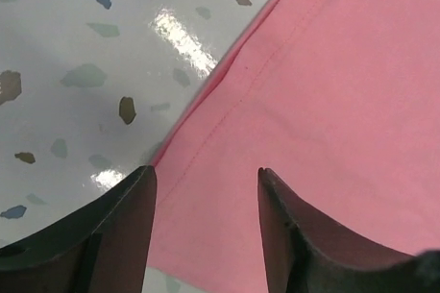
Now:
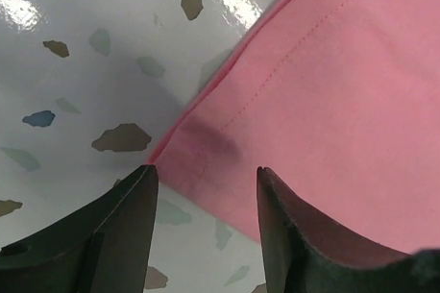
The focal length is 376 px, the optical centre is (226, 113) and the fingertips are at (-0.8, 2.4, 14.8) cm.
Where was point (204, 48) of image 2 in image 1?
[140, 143]
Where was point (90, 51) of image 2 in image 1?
[52, 156]
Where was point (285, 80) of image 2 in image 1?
[207, 157]
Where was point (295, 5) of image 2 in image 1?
[206, 104]
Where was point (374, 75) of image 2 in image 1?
[276, 146]
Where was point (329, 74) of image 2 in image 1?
[240, 149]
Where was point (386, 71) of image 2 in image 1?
[285, 142]
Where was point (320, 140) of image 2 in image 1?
[241, 200]
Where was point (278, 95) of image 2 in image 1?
[203, 169]
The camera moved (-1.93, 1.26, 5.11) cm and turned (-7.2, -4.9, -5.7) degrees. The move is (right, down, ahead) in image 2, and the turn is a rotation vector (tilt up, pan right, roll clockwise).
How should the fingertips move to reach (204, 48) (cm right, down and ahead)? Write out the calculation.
In image 1: (140, 143)
Lens distortion: small
With the camera's turn undone = (140, 143) rotated by (7.2, 4.9, 5.7) degrees = (173, 89)
Parallax in y = 89 − 48 = 41 px
Pixels from centre = 89 − 113 = -24 px
Depth = (focal length × move down − pixels from centre × move ahead) / parallax = (376 × 1.26 − (-24) × 5.11) / 41 = (473.76 − (-122.64)) / 41 = 596.4 / 41 = 14.5 cm
Right of the camera = (x − centre x) × depth / focal length = (204 − 226) × 14.5 / 376 = -0.8 cm
Down from the camera = (y − centre y) × depth / focal length = (48 − 113) × 14.5 / 376 = -2.5 cm
Offset = (right, down, depth) − fingertips = (-0.8, -2.5, 14.5) − (-0.8, 2.4, 14.8) = (0.0, -4.9, -0.3) cm
Would the fingertips close on that exact spot? no
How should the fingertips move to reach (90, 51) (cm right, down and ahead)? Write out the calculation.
In image 1: (52, 156)
Lens distortion: small
With the camera's turn undone = (52, 156) rotated by (7.2, 4.9, 5.7) degrees = (89, 93)
Parallax in y = 93 − 51 = 42 px
Pixels from centre = 93 − 113 = -20 px
Depth = (focal length × move down − pixels from centre × move ahead) / parallax = (376 × 1.26 − (-20) × 5.11) / 42 = (473.76 − (-102.2)) / 42 = 575.96 / 42 = 13.7 cm
Right of the camera = (x − centre x) × depth / focal length = (90 − 226) × 13.7 / 376 = -5.0 cm
Down from the camera = (y − centre y) × depth / focal length = (51 − 113) × 13.7 / 376 = -2.3 cm
Offset = (right, down, depth) − fingertips = (-5.0, -2.3, 13.7) − (-0.8, 2.4, 14.8) = (-4.2, -4.7, -1.1) cm
Would the fingertips close on that exact spot? no
